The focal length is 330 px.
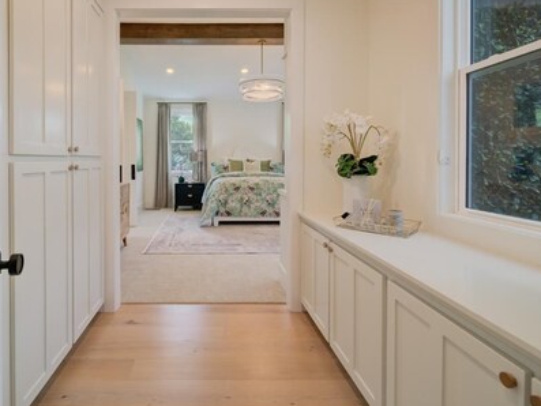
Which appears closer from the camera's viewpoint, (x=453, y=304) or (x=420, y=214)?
(x=453, y=304)

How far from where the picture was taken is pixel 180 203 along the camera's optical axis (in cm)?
712

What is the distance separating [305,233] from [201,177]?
220 inches

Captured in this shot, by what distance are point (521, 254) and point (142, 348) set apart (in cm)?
184

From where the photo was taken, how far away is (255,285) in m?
2.93

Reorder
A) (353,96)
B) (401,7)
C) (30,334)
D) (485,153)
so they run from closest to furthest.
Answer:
1. (30,334)
2. (485,153)
3. (401,7)
4. (353,96)

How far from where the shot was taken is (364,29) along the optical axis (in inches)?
92.6

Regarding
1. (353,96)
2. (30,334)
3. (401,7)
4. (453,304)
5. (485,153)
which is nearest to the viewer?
(453,304)

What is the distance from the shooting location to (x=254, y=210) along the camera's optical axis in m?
5.55

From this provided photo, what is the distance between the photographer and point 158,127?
23.7 feet

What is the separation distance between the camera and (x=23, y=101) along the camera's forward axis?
111 cm

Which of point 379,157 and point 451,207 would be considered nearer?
point 451,207

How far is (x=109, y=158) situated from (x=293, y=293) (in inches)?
63.2

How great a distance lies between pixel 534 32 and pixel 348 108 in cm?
108

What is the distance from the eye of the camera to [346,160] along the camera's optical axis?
2.06 m

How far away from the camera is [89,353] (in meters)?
1.79

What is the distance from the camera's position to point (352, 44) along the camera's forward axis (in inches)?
92.6

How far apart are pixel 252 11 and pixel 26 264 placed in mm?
2058

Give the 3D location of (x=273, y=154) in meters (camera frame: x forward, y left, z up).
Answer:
(7.93, 0.01, 1.19)

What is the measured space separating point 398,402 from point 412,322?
34cm

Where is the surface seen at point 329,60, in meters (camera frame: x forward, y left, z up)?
(2.33, -0.39, 1.01)

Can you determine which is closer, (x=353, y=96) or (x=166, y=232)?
(x=353, y=96)

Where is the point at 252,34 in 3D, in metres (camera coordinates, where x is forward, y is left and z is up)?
(3.24, 0.20, 1.74)
